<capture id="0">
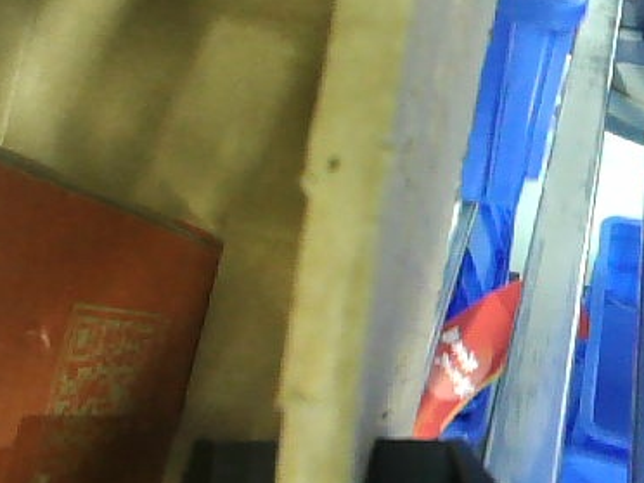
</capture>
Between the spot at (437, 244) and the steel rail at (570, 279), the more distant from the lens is the steel rail at (570, 279).
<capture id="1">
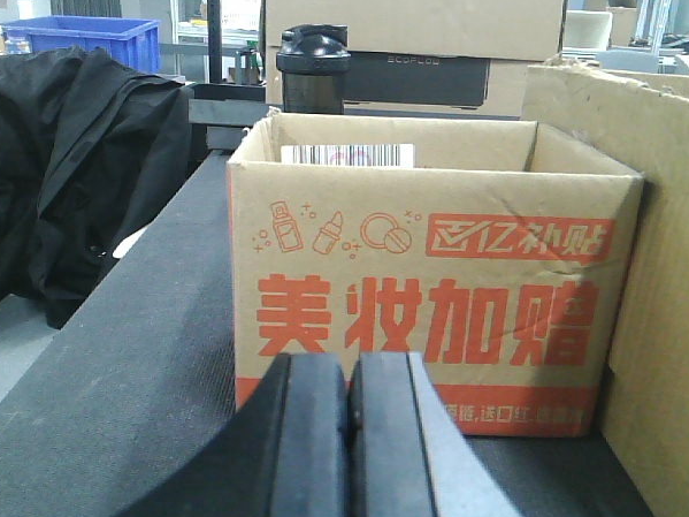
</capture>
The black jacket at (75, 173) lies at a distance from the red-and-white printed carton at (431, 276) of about 89 cm.
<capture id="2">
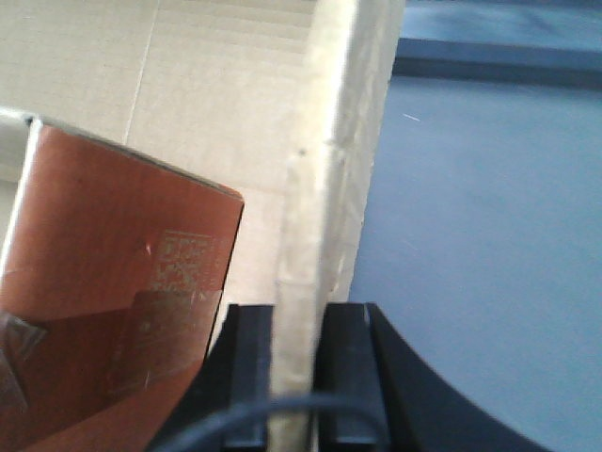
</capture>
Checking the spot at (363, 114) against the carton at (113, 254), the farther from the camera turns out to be the carton at (113, 254).
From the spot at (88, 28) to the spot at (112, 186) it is 20 cm.
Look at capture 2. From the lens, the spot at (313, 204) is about 8 cm away.
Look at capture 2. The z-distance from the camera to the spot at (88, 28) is 31 cm.
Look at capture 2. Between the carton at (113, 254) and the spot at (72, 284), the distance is 2 cm.
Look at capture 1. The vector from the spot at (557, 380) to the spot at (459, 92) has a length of 70 cm.
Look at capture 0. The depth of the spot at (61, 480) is 21 cm.
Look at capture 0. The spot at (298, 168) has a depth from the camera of 27 cm.
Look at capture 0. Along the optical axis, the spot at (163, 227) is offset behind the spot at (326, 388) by 16 cm.
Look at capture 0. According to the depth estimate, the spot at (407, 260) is 11 cm from the camera.
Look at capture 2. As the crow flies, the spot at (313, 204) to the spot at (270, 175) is 20 cm.
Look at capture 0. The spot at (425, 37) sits 9 cm from the camera.
